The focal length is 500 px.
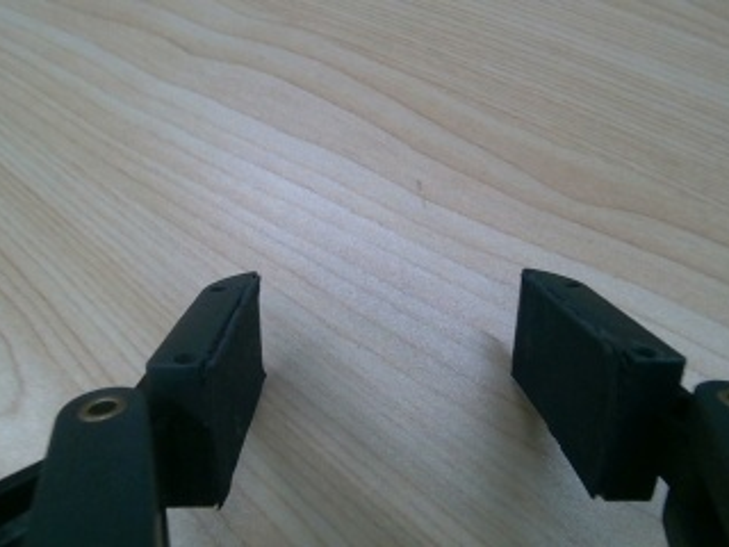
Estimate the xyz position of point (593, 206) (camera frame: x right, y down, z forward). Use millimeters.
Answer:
(61, -18, 134)

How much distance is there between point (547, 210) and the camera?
0.438 feet

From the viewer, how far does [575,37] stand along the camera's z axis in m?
0.173

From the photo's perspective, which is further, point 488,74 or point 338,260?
point 488,74

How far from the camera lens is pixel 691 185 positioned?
0.138 m

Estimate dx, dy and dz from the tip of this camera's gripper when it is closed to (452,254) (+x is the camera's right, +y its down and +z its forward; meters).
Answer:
(0.017, -0.011, 0.013)

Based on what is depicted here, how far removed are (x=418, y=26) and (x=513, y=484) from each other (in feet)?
0.496

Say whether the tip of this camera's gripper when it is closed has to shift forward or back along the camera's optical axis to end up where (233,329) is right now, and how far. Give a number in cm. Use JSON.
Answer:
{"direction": "back", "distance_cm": 3.8}

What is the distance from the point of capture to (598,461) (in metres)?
0.070

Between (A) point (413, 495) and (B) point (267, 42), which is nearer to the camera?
(A) point (413, 495)

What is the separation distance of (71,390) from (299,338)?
5.1 cm

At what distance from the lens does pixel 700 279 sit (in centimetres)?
12.3

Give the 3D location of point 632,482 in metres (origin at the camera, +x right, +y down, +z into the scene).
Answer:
(0.037, 0.029, 0.070)

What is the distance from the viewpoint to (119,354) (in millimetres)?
111

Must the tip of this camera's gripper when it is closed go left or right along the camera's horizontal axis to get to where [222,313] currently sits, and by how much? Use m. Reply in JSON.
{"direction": "left", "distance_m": 0.027}

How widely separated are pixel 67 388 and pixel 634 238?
0.463 ft

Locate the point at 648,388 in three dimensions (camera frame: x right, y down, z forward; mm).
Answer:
(37, 15, 65)

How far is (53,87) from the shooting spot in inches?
6.25

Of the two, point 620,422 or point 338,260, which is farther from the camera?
point 338,260

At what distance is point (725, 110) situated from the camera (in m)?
0.154

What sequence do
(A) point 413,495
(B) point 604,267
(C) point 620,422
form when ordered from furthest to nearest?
(B) point 604,267 > (A) point 413,495 > (C) point 620,422

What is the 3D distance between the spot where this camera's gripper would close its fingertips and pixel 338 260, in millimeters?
19

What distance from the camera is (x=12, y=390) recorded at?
10.6 cm

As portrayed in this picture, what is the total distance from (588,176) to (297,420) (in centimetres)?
10.3

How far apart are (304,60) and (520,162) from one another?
80 mm

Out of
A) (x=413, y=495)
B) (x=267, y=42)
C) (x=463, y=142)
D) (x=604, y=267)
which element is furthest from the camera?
(x=267, y=42)

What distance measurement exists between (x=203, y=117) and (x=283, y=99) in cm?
2.5
